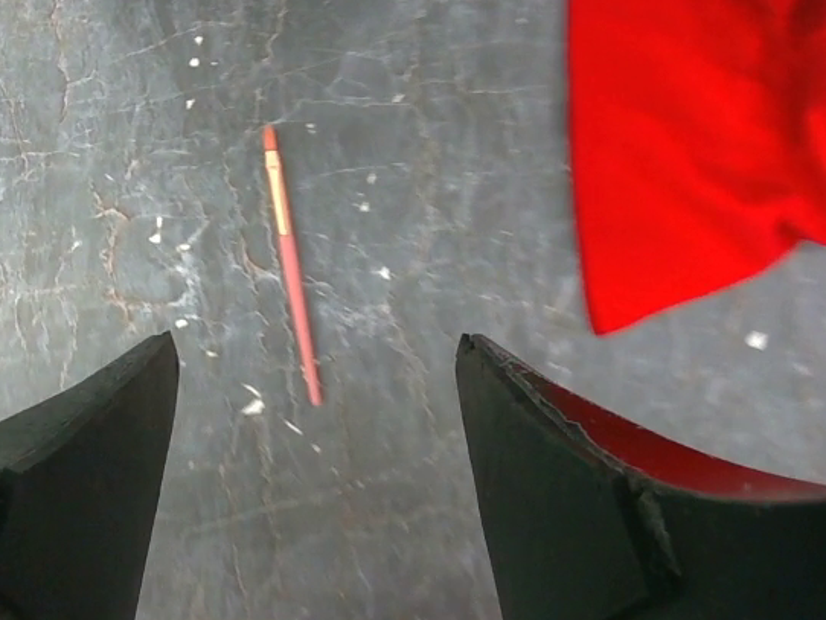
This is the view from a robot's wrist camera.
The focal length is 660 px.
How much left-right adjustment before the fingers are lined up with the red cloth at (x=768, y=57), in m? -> Maybe 0.176 metres right.
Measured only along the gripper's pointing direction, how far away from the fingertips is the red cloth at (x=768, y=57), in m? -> 0.146 metres from the fingertips.
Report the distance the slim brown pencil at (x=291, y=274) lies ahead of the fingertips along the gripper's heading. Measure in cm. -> I'd say 6.9 centimetres.
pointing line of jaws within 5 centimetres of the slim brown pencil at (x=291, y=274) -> No
